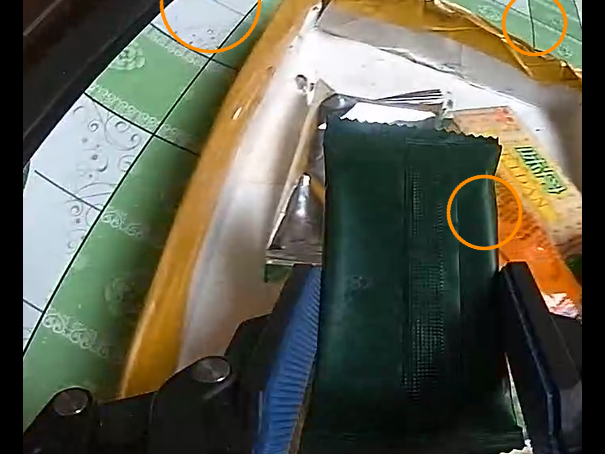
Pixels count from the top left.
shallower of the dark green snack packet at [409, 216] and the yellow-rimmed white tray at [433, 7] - The dark green snack packet.
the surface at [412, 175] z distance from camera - 13 centimetres.
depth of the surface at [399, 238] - 12 centimetres.
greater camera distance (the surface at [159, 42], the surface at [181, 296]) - The surface at [159, 42].
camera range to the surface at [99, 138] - 20 centimetres.
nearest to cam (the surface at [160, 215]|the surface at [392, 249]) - The surface at [392, 249].
